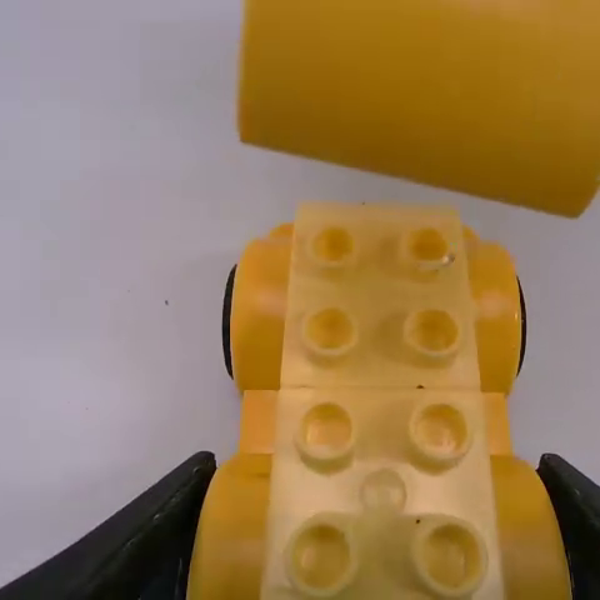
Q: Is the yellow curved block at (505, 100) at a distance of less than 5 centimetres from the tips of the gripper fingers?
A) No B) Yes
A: A
